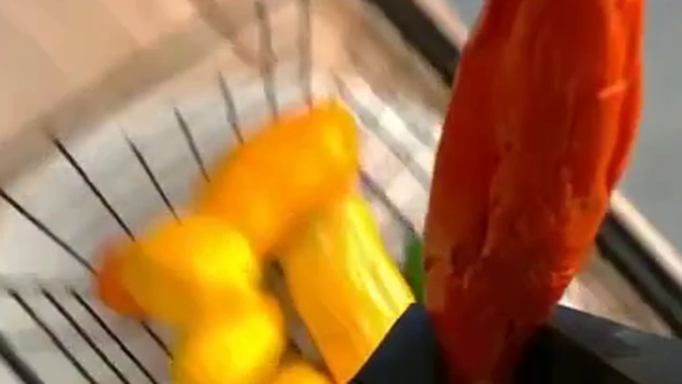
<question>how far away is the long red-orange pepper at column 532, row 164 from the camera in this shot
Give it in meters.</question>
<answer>It's 0.073 m away.</answer>
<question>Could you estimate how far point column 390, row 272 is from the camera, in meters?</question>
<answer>It's 0.324 m away.</answer>
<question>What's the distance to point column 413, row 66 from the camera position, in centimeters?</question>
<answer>Estimated at 42.7 cm.</answer>
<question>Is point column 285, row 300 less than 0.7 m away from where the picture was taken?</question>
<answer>yes</answer>
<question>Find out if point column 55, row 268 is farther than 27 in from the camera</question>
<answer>no</answer>
